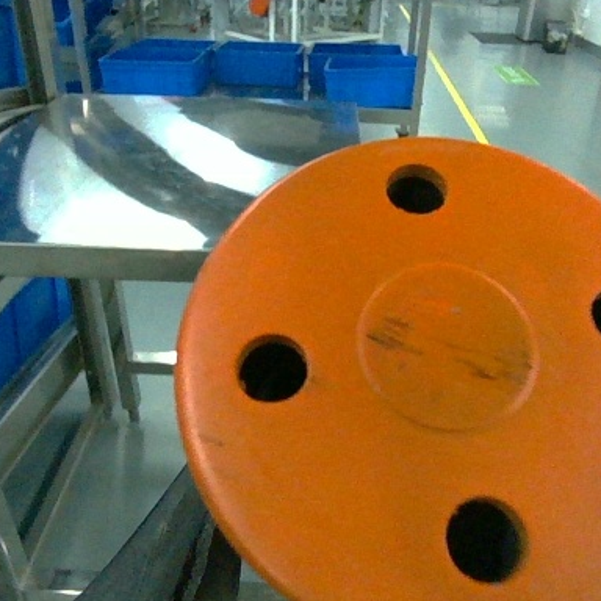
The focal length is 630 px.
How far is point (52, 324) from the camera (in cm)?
141.8
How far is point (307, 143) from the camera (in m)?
0.95
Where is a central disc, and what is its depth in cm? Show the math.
Position in the image: (448, 352)
Endpoints: (360, 346), (532, 346)
Span in pixels = 532 - 360 = 172 px
Actual span: about 2.2 cm
Depth = focal length * actual span / span in pixels = 630 * 2.2 / 172 = 8.1 cm
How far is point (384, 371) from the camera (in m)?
0.08
